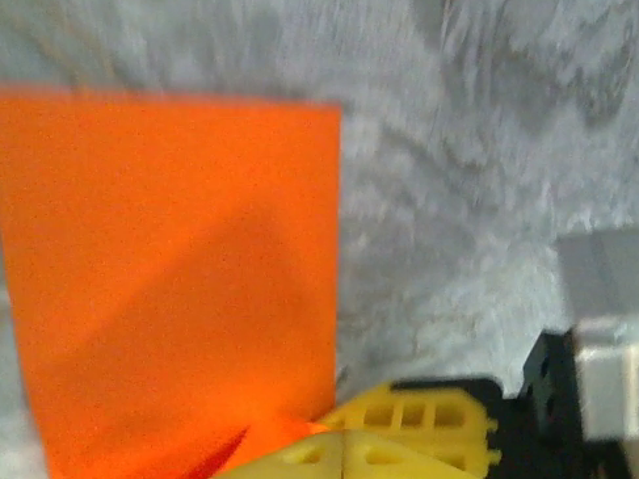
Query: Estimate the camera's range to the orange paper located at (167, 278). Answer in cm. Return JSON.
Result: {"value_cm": 13.7}
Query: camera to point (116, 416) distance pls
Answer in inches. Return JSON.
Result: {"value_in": 5.2}
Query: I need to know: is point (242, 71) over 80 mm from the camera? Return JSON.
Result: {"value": true}
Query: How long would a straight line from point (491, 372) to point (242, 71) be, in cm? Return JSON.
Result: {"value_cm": 21.9}
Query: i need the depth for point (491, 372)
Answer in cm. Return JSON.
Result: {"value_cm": 28.5}
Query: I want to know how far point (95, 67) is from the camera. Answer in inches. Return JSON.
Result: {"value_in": 4.7}
